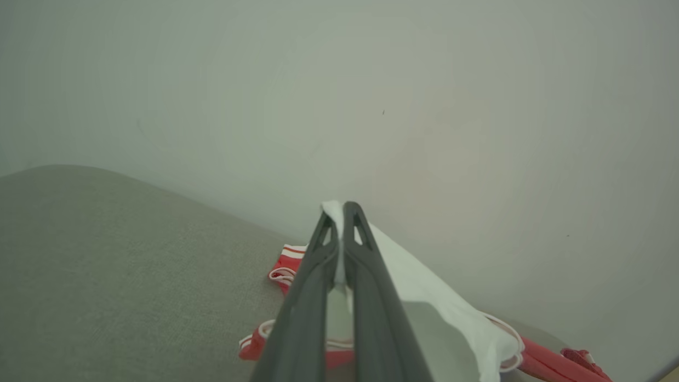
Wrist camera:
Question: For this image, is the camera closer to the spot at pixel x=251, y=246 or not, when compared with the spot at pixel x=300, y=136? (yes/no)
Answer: Yes

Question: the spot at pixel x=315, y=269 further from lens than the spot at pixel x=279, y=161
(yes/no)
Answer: No

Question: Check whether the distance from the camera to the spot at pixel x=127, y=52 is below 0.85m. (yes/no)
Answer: Yes

